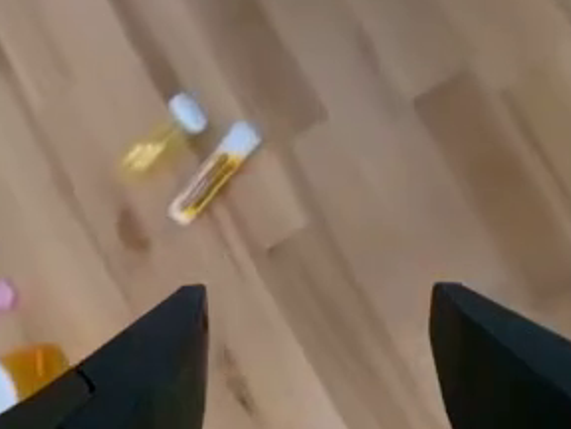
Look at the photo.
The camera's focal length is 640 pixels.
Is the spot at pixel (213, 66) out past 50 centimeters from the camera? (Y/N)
N.
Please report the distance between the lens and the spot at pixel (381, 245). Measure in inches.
It's roughly 15.2 inches from the lens.
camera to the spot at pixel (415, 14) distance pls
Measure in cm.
Close to 37.2 centimeters.
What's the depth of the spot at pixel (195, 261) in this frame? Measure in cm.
About 41.7 centimeters.
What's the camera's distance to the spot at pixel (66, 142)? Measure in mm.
Somewhere near 437 millimeters.
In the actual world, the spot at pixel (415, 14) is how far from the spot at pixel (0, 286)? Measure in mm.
Looks like 333 millimeters.
